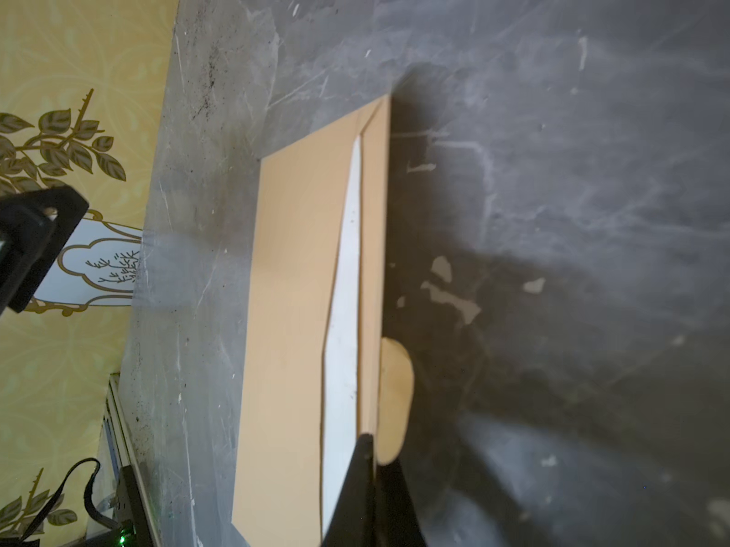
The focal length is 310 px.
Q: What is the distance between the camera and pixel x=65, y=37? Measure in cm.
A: I'd say 41.3 centimeters.
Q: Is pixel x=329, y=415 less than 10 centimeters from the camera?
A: No
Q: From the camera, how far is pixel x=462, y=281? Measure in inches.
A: Roughly 4.1 inches from the viewpoint.
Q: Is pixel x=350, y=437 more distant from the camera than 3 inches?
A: Yes
